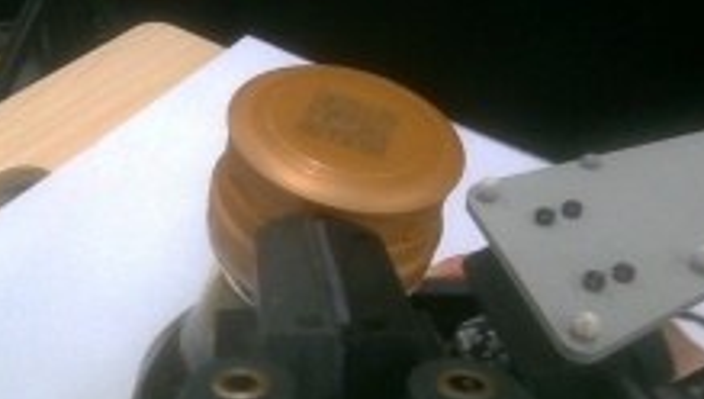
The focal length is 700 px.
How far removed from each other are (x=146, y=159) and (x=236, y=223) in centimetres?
37.7

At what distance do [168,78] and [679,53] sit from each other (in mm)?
609

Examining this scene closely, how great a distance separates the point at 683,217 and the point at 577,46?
0.809 m

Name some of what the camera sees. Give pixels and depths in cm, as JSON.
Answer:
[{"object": "cap", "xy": [345, 159], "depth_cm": 10.6}]

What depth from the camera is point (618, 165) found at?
0.601 feet

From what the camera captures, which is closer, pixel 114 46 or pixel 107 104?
pixel 107 104

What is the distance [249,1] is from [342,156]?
1119 millimetres

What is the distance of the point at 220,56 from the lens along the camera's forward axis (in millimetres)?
582

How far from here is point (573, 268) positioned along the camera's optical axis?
16.1 centimetres

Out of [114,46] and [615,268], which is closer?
[615,268]

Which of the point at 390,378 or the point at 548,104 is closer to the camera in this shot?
the point at 390,378

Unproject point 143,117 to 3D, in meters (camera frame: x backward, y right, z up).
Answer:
(-0.496, -0.153, 0.060)

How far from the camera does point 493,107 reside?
3.363 feet

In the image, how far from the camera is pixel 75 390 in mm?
322

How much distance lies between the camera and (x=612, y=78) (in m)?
0.926

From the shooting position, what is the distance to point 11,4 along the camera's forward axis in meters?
1.551

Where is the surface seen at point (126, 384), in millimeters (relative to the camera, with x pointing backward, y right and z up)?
(-333, -112, -92)

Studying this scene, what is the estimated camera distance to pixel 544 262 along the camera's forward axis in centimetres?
16.2
